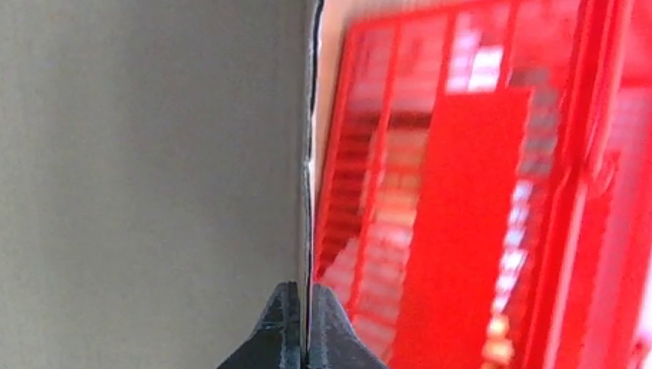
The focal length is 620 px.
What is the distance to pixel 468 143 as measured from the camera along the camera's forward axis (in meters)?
0.46

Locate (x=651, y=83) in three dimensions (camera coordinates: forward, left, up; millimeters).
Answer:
(633, -326, 101)

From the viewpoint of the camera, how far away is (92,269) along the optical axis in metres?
0.22

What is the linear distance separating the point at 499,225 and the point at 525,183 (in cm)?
3.3

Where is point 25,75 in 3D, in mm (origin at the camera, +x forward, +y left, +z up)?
(210, 103, 37)

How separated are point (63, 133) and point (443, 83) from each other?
32.6 cm

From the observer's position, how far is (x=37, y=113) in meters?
0.21

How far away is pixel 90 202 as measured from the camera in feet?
0.70

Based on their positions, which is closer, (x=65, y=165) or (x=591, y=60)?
(x=65, y=165)

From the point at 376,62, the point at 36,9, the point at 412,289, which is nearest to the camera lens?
the point at 36,9

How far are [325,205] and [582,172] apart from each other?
8.94 inches

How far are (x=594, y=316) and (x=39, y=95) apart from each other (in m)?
0.61

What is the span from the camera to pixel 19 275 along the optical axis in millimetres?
227

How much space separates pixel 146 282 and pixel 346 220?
12.84 inches

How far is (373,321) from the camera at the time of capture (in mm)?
499

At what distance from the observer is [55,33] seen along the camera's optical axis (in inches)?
8.08

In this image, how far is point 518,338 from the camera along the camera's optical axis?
0.41 metres

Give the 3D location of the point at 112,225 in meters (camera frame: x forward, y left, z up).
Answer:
(0.214, 0.075, -0.014)

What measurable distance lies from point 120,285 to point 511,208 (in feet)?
0.94

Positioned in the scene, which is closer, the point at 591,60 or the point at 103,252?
the point at 103,252

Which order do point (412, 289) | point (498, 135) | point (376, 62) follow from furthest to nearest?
1. point (376, 62)
2. point (412, 289)
3. point (498, 135)

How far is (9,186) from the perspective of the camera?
220 millimetres

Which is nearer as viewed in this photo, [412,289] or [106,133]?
[106,133]
